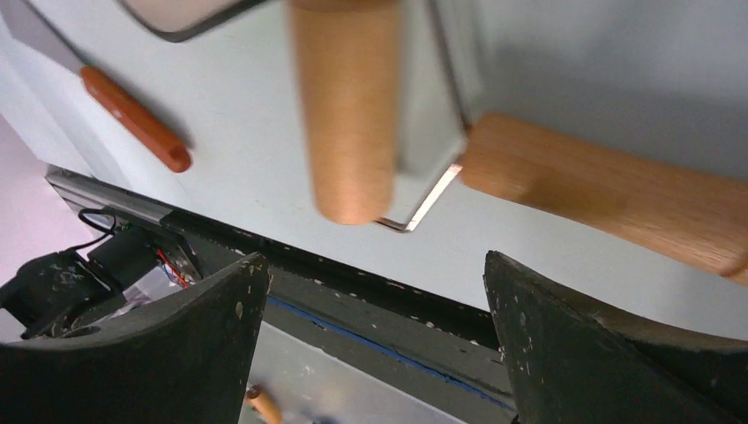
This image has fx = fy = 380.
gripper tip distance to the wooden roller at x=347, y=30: 81 mm
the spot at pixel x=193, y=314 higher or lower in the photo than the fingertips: lower
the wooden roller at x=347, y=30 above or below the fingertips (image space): above
